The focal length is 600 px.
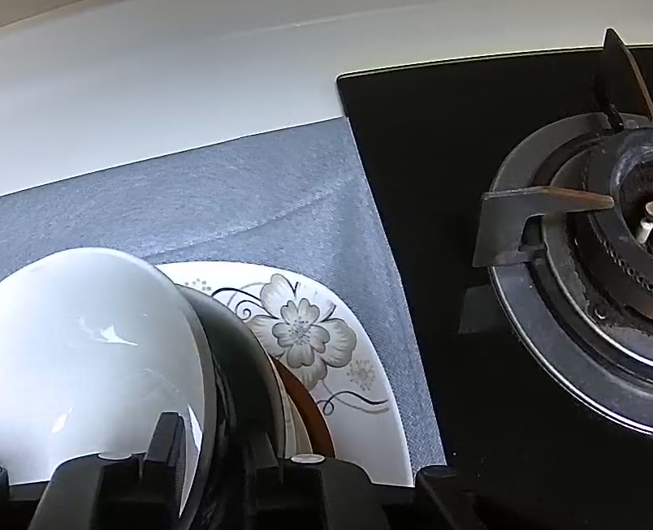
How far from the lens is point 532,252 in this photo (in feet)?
0.96

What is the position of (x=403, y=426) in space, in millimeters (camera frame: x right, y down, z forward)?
(33, 65, 242)

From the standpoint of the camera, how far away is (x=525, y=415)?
26.0cm

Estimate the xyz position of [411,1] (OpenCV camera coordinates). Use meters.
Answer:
(0.073, -0.204, 0.439)

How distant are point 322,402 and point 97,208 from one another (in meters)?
0.19

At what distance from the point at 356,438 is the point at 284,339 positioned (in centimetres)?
5.7

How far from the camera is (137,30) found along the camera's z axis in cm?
42.4

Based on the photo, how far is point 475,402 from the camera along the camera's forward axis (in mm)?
266

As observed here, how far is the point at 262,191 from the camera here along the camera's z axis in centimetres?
34.1

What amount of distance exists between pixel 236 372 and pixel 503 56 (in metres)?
0.35

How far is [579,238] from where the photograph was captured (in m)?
0.29

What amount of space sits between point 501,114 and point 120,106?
10.40 inches

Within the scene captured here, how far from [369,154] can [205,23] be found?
18.2cm

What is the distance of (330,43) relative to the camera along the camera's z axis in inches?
16.84

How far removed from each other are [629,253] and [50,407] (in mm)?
248

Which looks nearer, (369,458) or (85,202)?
(369,458)

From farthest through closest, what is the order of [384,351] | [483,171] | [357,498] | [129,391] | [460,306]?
1. [483,171]
2. [460,306]
3. [384,351]
4. [129,391]
5. [357,498]

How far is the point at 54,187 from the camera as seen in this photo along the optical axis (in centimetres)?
35.9

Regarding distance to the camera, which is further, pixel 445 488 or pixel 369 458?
pixel 369 458

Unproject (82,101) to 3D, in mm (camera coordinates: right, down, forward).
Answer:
(-181, -126, 421)

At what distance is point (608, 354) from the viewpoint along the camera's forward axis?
0.27 m

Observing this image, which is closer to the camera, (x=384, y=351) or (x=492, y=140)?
(x=384, y=351)

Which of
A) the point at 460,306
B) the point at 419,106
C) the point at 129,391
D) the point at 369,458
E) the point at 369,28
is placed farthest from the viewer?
the point at 369,28
